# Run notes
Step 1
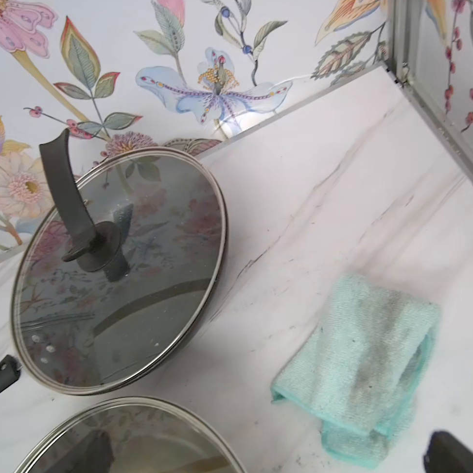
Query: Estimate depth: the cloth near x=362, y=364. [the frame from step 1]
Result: 31.7 centimeters
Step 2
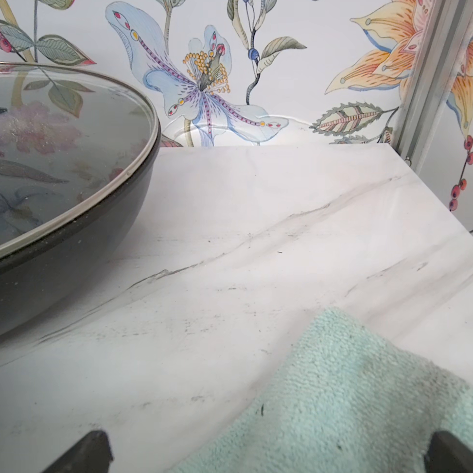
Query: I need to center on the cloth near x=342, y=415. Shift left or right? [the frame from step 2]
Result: Right
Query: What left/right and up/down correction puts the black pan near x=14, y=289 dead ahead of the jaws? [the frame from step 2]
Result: 11.5 centimeters to the left; 1.4 centimeters up
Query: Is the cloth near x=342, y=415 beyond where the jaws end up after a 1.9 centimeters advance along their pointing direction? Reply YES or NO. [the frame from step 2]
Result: YES
